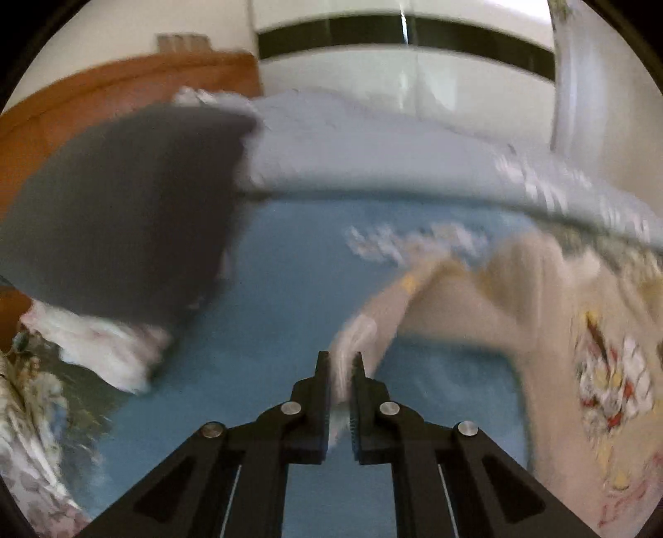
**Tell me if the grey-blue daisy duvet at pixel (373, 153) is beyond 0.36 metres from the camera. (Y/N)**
Y

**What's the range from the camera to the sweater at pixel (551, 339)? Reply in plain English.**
About 0.174 metres from the camera.

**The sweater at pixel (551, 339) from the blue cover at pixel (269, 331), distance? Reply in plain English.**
Looks like 0.291 metres.

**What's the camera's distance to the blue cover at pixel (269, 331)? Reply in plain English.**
About 0.266 metres from the camera.

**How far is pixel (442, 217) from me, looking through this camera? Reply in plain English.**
Maybe 0.411 metres.

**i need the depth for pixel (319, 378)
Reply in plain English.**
I'd say 0.097 metres.

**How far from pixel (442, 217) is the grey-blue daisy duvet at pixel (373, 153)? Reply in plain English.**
0.244 metres or so.

